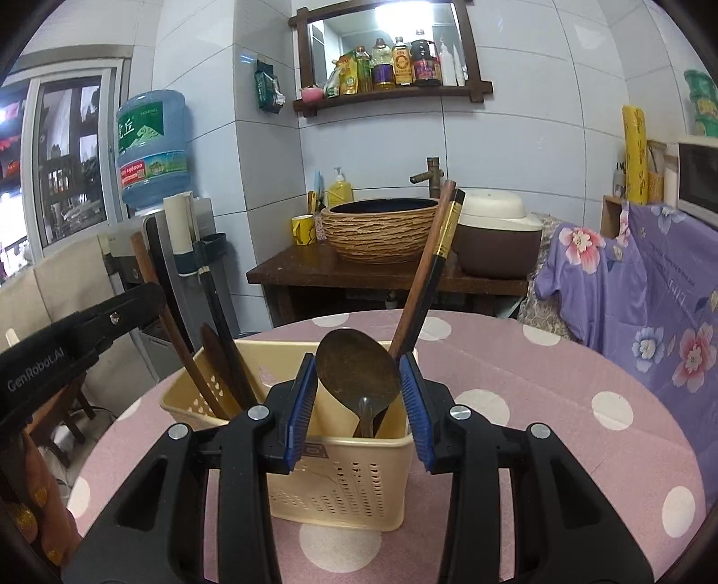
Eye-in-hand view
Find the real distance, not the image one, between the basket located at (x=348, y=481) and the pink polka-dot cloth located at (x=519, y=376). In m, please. Approximately 0.285 m.
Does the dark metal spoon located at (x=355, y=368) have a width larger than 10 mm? yes
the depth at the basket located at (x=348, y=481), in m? The depth is 0.118 m.
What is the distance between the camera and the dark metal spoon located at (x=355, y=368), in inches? It's about 4.8 in away.
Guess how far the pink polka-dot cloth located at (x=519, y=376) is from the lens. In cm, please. I'd estimate 30.4 cm.
